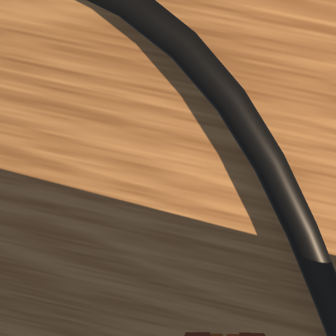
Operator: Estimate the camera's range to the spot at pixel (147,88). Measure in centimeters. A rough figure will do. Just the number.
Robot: 10
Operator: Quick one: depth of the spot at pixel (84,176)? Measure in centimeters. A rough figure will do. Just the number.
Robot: 10
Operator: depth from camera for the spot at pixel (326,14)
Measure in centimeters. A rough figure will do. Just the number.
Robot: 9
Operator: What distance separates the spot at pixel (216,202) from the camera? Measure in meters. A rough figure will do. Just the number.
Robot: 0.10
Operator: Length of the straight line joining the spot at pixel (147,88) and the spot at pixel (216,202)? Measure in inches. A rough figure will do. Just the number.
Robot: 1
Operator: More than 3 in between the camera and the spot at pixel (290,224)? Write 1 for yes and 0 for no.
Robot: 1
